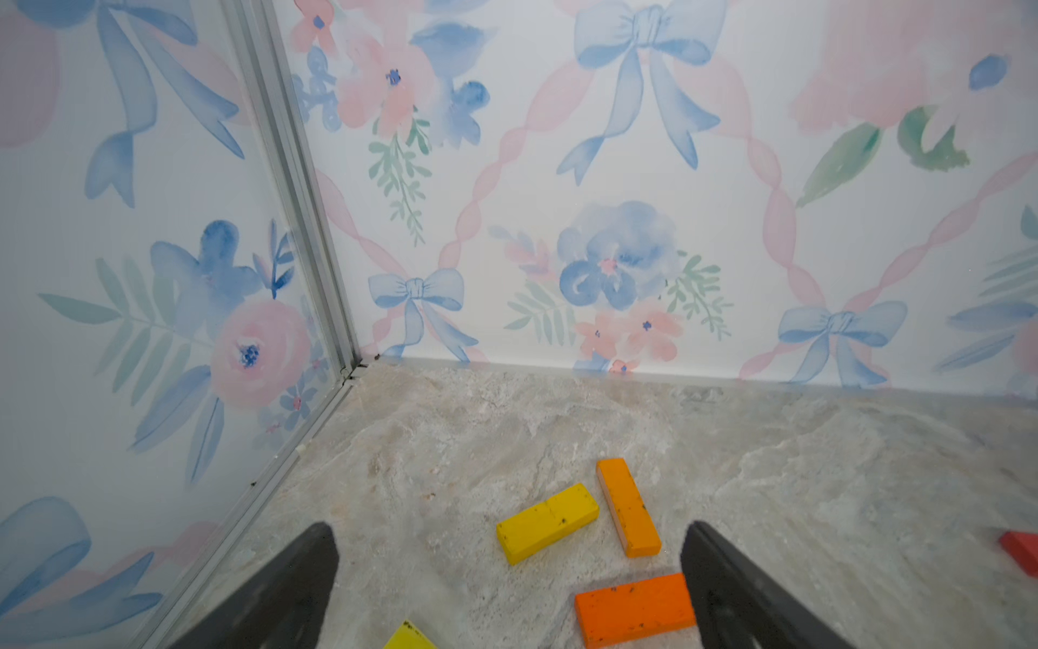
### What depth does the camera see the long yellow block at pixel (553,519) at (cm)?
I'd estimate 32.0 centimetres.

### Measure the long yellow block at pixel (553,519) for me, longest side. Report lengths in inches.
Probably 3.6 inches.

